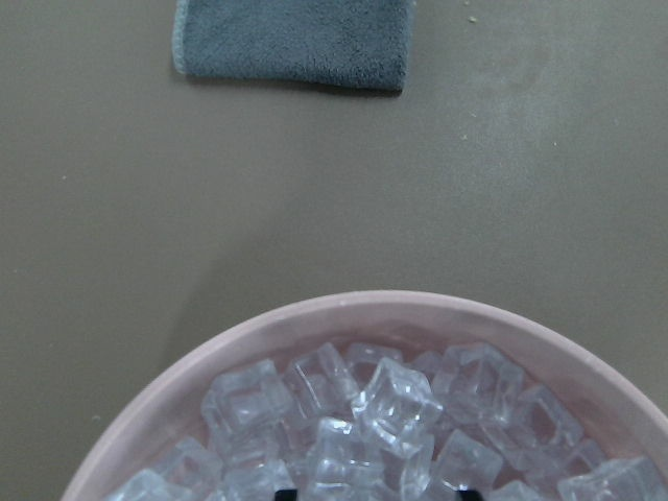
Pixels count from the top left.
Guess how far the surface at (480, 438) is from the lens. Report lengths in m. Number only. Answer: 0.168
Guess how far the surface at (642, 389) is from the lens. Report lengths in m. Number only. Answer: 0.228
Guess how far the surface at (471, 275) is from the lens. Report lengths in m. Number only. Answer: 0.241
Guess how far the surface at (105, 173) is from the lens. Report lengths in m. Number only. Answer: 0.254
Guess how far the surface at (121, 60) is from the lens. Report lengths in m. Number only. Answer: 0.265
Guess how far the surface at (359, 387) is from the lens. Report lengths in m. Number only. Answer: 0.173
